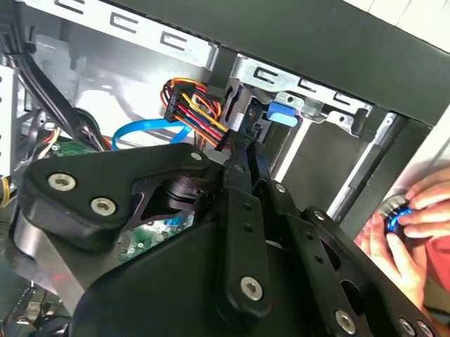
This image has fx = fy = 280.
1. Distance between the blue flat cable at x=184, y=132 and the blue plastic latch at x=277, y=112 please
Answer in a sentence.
They're about 113mm apart.
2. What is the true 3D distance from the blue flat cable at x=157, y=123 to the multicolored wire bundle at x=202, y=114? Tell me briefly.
Looks like 48mm.
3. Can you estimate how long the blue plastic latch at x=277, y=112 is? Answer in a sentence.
I make the blue plastic latch at x=277, y=112 about 17mm.
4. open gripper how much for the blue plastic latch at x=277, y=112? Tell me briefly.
Looks like 10mm.
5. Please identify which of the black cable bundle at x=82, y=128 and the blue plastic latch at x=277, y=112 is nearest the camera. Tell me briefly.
The blue plastic latch, by the look of it.
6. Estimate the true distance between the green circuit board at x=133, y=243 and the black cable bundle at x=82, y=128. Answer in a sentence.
The distance is about 209mm.
